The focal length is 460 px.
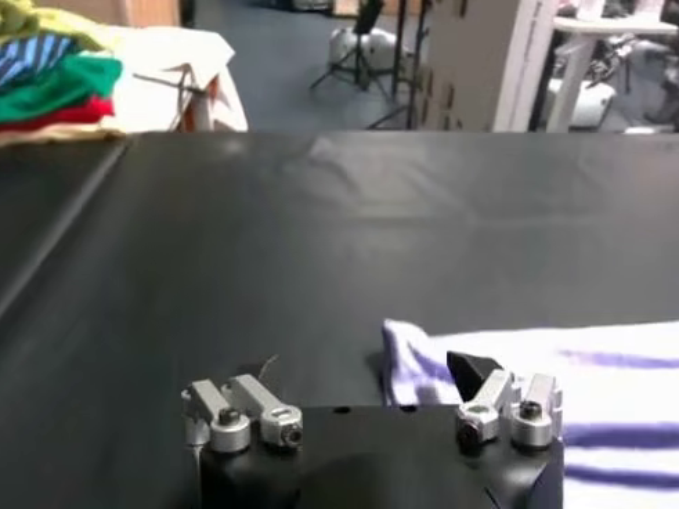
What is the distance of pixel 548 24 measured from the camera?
117.2cm

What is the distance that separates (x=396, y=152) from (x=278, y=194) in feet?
0.526

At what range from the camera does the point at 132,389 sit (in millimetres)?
263

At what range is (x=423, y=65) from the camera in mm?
2031

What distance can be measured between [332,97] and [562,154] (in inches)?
108.65

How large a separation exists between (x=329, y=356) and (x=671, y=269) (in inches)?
11.80

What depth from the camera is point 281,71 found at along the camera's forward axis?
3534mm

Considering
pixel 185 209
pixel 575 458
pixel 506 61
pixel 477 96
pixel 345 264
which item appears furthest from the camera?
pixel 477 96

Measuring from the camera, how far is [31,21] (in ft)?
1.768

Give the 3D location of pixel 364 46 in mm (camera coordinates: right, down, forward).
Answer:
(187, -1560, 3403)

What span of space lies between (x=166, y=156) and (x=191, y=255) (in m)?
0.187

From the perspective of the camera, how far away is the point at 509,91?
49.90 inches

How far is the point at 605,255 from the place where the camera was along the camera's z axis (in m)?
0.384

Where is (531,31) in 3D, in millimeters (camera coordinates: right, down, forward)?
(505, -586, 1178)

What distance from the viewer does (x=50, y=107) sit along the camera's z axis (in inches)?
20.13

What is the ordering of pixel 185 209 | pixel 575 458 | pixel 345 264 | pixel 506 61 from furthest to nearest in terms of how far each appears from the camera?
pixel 506 61 → pixel 185 209 → pixel 345 264 → pixel 575 458

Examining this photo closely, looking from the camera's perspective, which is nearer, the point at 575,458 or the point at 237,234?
the point at 575,458

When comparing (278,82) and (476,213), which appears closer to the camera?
(476,213)

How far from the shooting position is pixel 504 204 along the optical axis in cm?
44.5

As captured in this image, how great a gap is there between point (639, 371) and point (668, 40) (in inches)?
64.04

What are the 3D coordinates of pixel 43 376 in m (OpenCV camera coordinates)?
(-0.174, 0.072, 0.268)

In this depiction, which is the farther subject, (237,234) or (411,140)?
(411,140)
